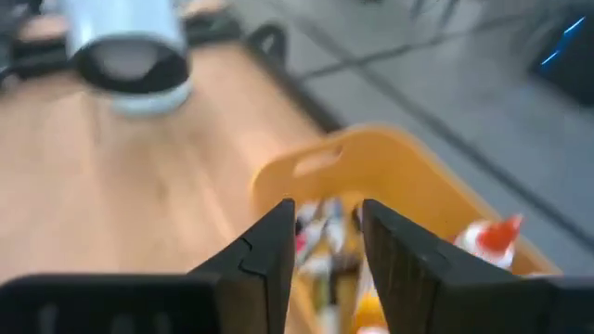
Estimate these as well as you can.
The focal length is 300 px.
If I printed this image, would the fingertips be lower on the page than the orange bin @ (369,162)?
Yes.

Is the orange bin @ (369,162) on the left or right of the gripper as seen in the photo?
The orange bin @ (369,162)? right.

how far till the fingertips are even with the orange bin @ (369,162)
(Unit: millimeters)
Roughly 166 millimeters.

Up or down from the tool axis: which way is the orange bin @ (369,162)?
It's down.

